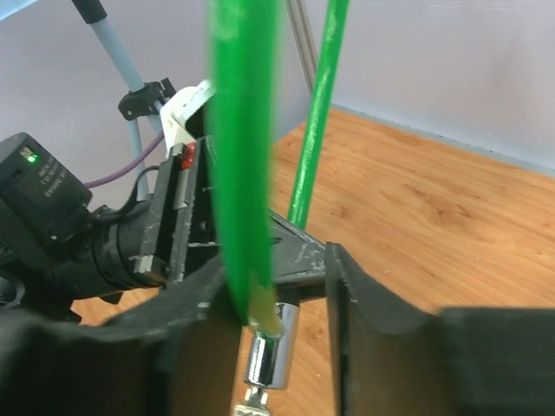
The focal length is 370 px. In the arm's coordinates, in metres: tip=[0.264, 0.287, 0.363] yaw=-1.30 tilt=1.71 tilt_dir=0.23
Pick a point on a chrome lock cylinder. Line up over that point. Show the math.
Chrome lock cylinder: at (271, 351)
Where the gripper would land: below the image
Gap right in the image ≈ -0.022 m
Gap up in the image ≈ -0.015 m (measured parallel to the ground, though from here the point appears above the landing spot)
Image right, in the arm's axes = (cos(yaw), sin(yaw)) = (cos(-1.30), sin(-1.30)) = (0.267, -0.964)
Image up, in the arm's axes = (-sin(yaw), cos(yaw)) = (0.964, 0.267)
Move = gap right × image right + gap up × image up = -0.022 × (0.267, -0.964) + (-0.015) × (0.964, 0.267) = (-0.020, 0.017) m
Target = tip + move = (0.264, 0.287) + (-0.020, 0.017) = (0.244, 0.304) m
Length of the move = √((-0.020)² + 0.017²) = 0.026 m
Lined up before the move (within 0.02 m)? 0.026 ≥ 0.02, so no
